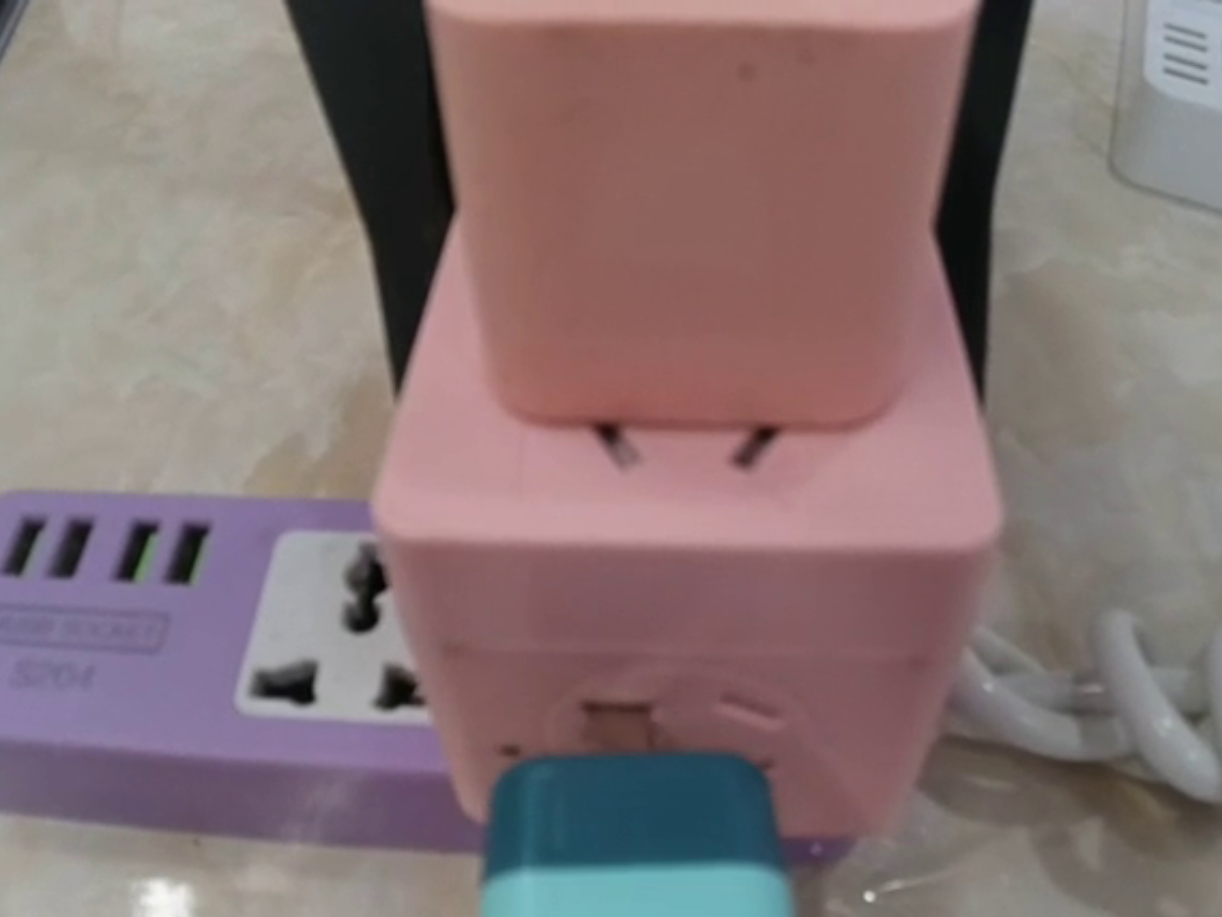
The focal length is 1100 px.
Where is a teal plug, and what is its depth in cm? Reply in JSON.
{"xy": [630, 903], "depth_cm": 8.6}
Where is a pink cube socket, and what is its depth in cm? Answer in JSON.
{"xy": [688, 580], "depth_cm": 9.8}
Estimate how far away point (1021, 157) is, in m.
0.30
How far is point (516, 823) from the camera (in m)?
0.09
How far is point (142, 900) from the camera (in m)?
0.17
